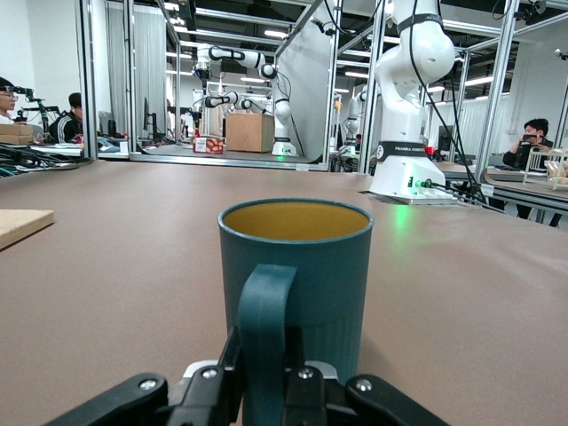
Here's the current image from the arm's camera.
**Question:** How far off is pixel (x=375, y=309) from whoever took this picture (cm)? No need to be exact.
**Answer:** Roughly 29 centimetres from the viewpoint.

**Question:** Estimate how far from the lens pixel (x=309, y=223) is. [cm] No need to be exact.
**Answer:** Close to 21 centimetres.

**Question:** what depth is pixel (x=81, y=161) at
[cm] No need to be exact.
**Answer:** It's roughly 125 centimetres from the lens.

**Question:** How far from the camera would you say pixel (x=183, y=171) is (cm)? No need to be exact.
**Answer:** About 122 centimetres.

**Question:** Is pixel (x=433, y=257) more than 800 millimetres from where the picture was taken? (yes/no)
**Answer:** No.

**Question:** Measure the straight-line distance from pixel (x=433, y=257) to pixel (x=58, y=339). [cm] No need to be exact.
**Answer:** I get 40 centimetres.

